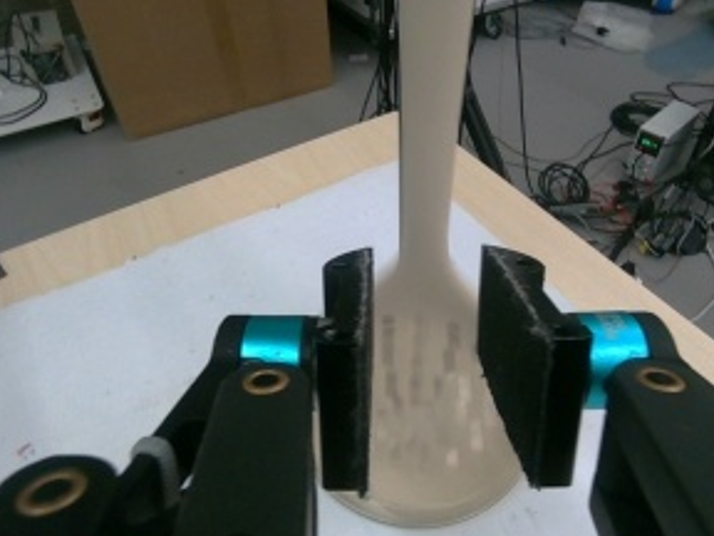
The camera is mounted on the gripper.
Compared with the surface at (549, 326), is the surface at (705, 16) farther from the camera? Answer yes or no.

Yes

For the surface at (630, 93) and the surface at (502, 502), which is farther from the camera?

surface at (630, 93)

Can you tell how far the surface at (26, 209) is from the camera in m? Just the number.

1.54

How much is the distance from the surface at (630, 93) to the surface at (502, 502) in m? Just the number.

1.95

Distance between the surface at (586, 65) and the surface at (26, 209) please
(Unit: m) Just the number.

1.96

